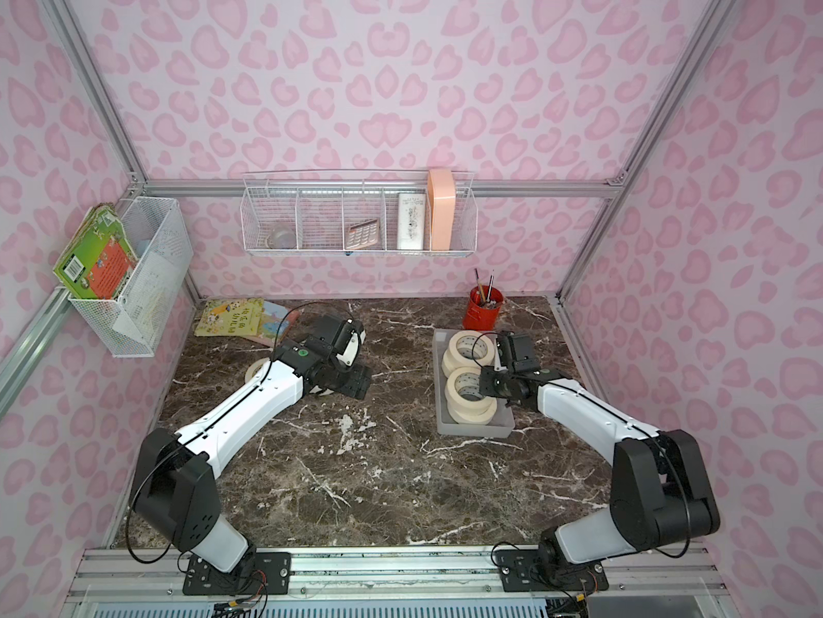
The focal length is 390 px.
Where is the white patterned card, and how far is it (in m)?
(410, 206), 0.937 m
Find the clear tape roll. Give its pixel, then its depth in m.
(283, 235), 0.946 m
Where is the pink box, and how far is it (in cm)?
(441, 183), 83.5 cm
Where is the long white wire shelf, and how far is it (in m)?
(395, 213), 0.956 m
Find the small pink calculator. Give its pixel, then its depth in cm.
(362, 235), 96.2 cm
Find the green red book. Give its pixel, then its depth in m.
(98, 259), 0.733 m
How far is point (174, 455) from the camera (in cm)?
43.6
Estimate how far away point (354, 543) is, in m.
0.790
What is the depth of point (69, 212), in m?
0.750
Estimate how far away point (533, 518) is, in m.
0.816
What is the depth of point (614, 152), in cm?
92.7
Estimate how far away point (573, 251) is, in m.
1.154
